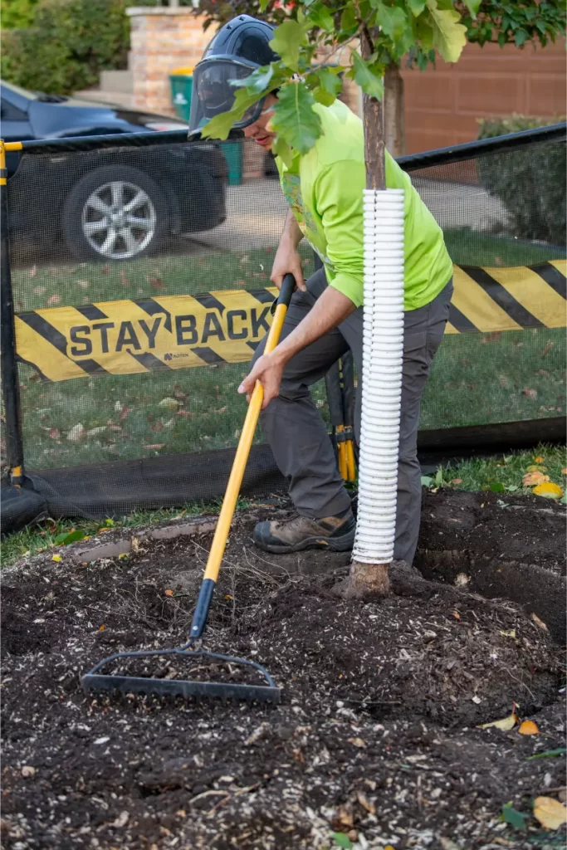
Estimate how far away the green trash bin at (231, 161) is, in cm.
507.0
